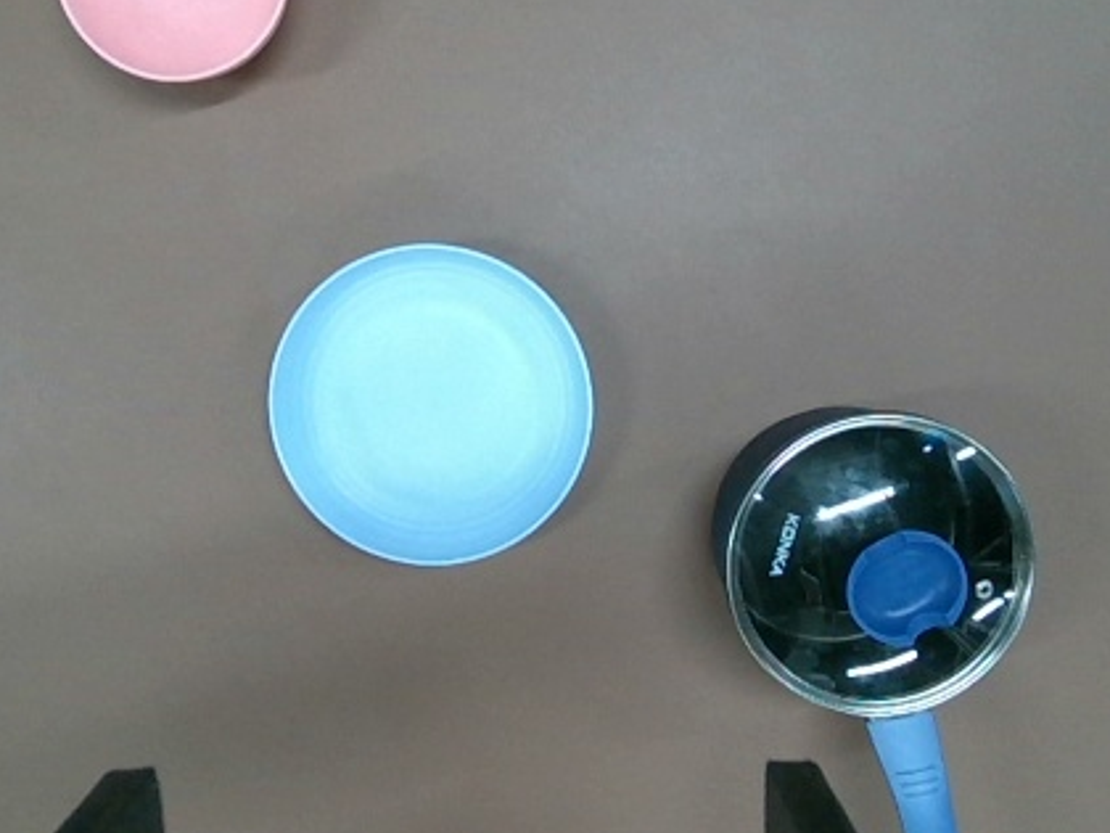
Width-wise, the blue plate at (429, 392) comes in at twenty centimetres.
